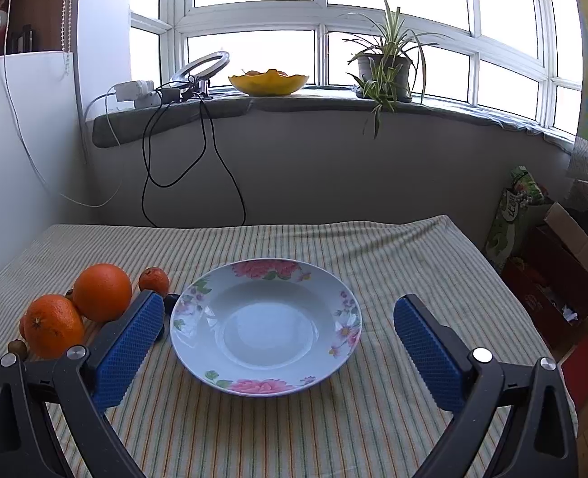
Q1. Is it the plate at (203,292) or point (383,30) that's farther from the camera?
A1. point (383,30)

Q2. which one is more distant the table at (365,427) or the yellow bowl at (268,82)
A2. yellow bowl

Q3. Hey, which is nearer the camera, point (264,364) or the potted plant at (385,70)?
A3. point (264,364)

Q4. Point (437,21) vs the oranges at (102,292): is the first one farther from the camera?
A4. yes

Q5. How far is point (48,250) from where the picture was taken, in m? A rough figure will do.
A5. 0.37

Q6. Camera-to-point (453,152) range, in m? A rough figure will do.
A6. 0.60

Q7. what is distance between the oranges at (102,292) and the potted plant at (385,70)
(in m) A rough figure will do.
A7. 0.60

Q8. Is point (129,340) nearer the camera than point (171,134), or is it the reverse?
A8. point (129,340)

